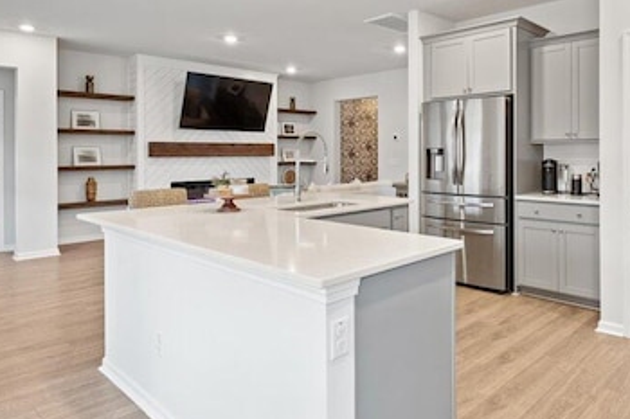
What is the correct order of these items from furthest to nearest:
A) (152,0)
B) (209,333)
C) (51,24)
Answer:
1. (51,24)
2. (152,0)
3. (209,333)

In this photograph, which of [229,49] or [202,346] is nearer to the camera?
[202,346]

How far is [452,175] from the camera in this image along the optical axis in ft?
14.9

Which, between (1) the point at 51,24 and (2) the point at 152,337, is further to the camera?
(1) the point at 51,24

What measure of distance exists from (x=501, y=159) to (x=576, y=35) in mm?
1251

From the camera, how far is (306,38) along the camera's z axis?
20.2 ft

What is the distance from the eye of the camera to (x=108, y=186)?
7625 millimetres

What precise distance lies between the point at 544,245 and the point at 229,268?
3.04 m

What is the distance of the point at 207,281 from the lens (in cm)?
214

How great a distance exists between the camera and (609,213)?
322cm

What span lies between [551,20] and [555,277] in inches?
96.5

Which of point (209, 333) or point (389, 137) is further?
point (389, 137)

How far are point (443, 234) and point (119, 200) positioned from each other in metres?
5.01

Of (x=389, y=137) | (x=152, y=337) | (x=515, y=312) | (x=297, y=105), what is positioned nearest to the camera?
(x=152, y=337)

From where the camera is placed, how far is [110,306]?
3078 mm

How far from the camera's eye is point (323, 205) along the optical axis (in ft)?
13.5

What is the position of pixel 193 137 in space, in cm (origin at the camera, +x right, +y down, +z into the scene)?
(-179, -113, 779)

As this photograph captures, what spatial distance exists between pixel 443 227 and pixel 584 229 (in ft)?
4.25

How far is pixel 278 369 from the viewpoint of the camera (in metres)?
1.79

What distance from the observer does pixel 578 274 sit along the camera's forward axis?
12.6 ft

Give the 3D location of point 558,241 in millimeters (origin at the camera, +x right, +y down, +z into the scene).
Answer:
(2009, 261, 3925)

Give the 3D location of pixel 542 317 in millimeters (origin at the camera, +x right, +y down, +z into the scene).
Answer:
(1732, 806, 3695)

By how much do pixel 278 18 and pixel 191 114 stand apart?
108 inches
